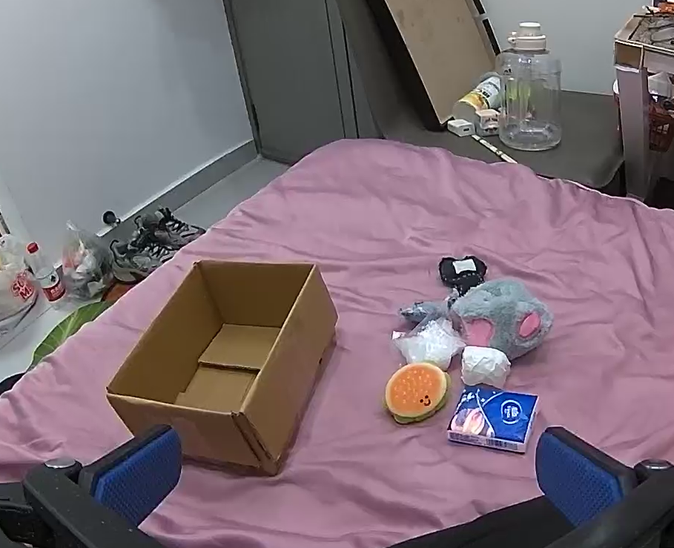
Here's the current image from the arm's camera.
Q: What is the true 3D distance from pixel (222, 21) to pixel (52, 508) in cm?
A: Roughly 191 cm
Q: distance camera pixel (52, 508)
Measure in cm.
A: Roughly 7 cm
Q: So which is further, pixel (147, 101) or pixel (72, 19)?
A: Pixel (147, 101)
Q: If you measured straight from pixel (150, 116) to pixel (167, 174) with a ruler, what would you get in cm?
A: Roughly 21 cm
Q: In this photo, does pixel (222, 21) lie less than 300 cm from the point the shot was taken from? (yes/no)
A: Yes
